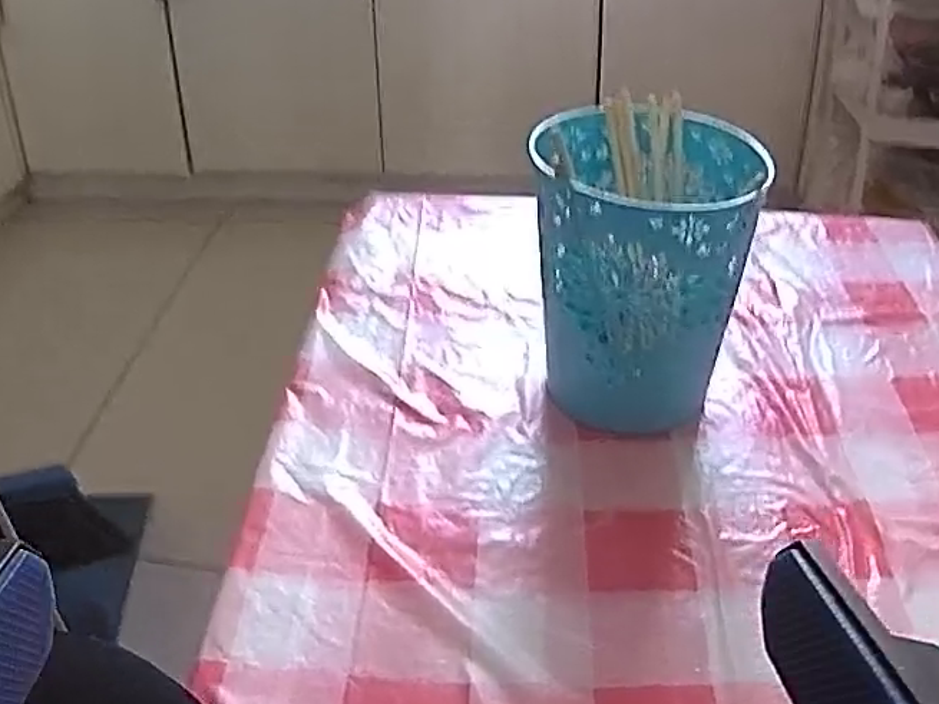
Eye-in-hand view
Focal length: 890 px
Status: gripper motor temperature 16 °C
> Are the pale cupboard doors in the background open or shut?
They look shut.
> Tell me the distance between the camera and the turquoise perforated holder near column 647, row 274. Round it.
45 centimetres or so.
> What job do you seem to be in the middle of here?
I seem to be putting thin sticks into a container or taking them out of it.
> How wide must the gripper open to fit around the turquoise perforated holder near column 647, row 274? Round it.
12 centimetres, roughly.
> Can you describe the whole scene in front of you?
A blue-green container with a flower-like pattern stands on a table, with several thin, pale sticks poking out of the top. The table has a shiny, wrinkled red-and-white checked cover. Behind it are a tiled floor, pale panels and some shelving on the right.
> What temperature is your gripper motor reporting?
My gripper motor is reporting 16 °C.
